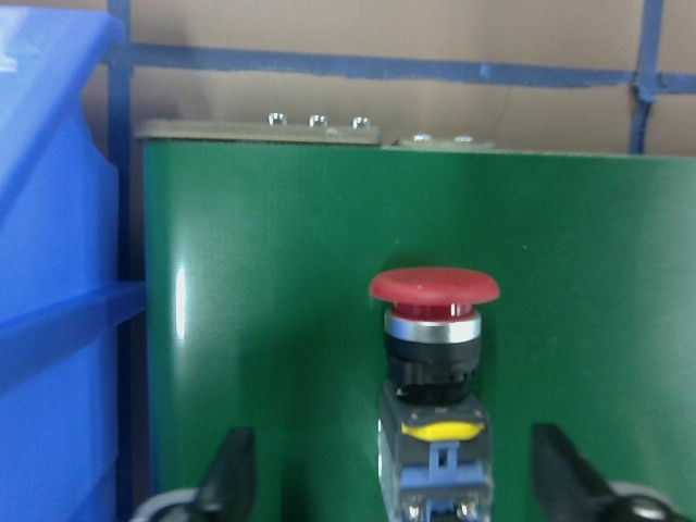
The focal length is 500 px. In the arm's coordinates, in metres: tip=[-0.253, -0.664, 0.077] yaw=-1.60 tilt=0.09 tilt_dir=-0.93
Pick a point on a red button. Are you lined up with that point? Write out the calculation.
Red button: at (429, 293)
Going straight down, the gripper lands at: (390, 443)
Gap right in the image ≈ 0.012 m
Gap up in the image ≈ 0.048 m
Image right, in the arm's axes = (cos(yaw), sin(yaw)) = (cos(-1.60), sin(-1.60)) = (-0.029, -1.000)
Image up, in the arm's axes = (-sin(yaw), cos(yaw)) = (1.000, -0.029)
Move = gap right × image right + gap up × image up = 0.012 × (-0.029, -1.000) + 0.048 × (1.000, -0.029) = (0.048, -0.013) m
New position = tip + move = (-0.253, -0.664) + (0.048, -0.013) = (-0.205, -0.677) m
Distance to move = √(0.048² + (-0.013)²) = 0.050 m
Lined up (within 0.02 m)? 0.050 ≥ 0.02, so no
